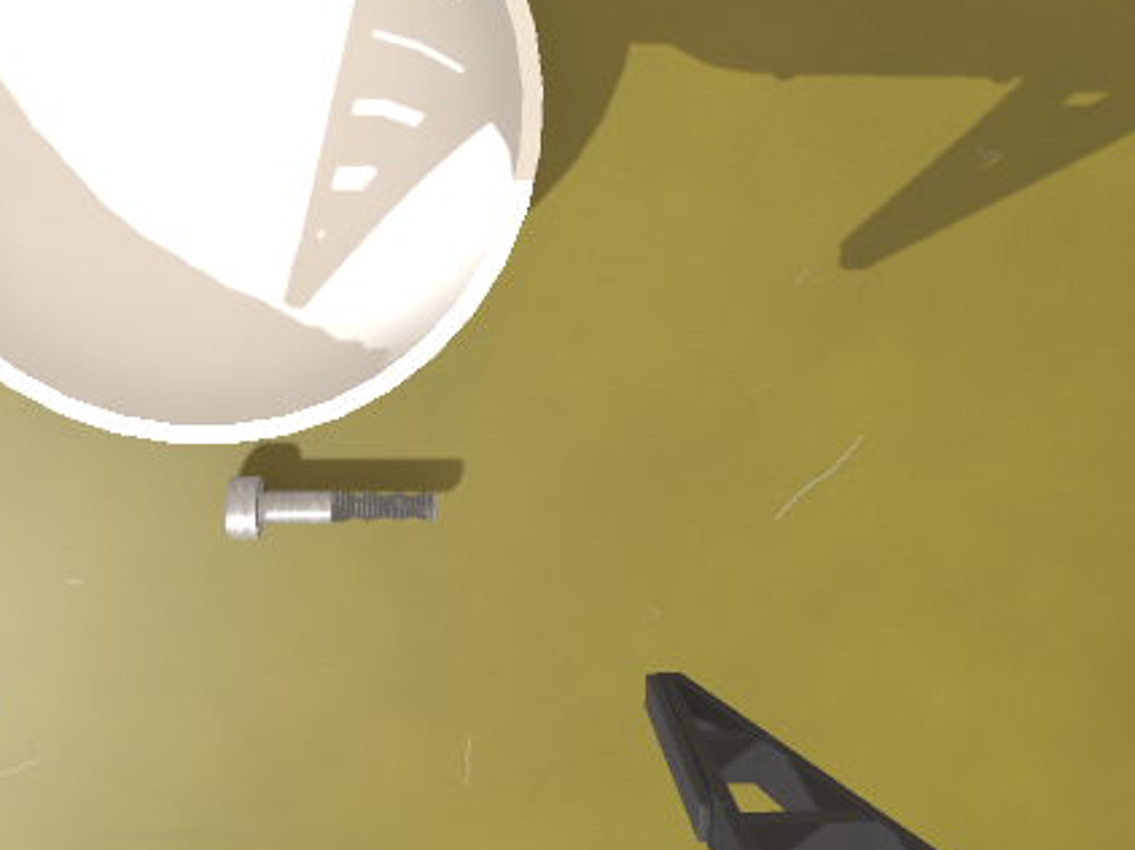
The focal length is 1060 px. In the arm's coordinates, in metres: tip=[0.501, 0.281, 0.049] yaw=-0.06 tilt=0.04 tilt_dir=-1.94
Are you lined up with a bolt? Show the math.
Bolt: at (310, 507)
Spot straight below the gripper: (344, 483)
Error right in the picture: about -0.006 m
Error up in the picture: about -0.001 m
Picture right, in the arm's axes = (cos(yaw), sin(yaw)) = (cos(-0.06), sin(-0.06)) = (0.998, -0.060)
Picture up, in the arm's axes = (-sin(yaw), cos(yaw)) = (0.060, 0.998)
Move = error right * picture right + error up * picture up = -0.006 * (0.998, -0.060) + (-0.001) * (0.060, 0.998) = (-0.006, -0.001) m
Target = tip + move = (0.501, 0.281) + (-0.006, -0.001) = (0.495, 0.280) m
Distance to move = sqrt((-0.006)^2 + (-0.001)^2) = 0.006 m
Lined up (within 0.02 m)? 0.006 < 0.02, so yes
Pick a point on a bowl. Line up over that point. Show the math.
Bowl: at (186, 84)
Spot straight below the gripper: (344, 483)
Error right in the picture: about -0.026 m
Error up in the picture: about 0.075 m
Picture right, in the arm's axes = (cos(yaw), sin(yaw)) = (cos(-0.06), sin(-0.06)) = (0.998, -0.060)
Picture up, in the arm's axes = (-sin(yaw), cos(yaw)) = (0.060, 0.998)
Move = error right * picture right + error up * picture up = -0.026 * (0.998, -0.060) + 0.075 * (0.060, 0.998) = (-0.021, 0.076) m
Target = tip + move = (0.501, 0.281) + (-0.021, 0.076) = (0.480, 0.357) m
Distance to move = sqrt((-0.021)^2 + 0.076^2) = 0.079 m
Lined up before moving (within 0.02 m)? 0.079 >= 0.02, so no
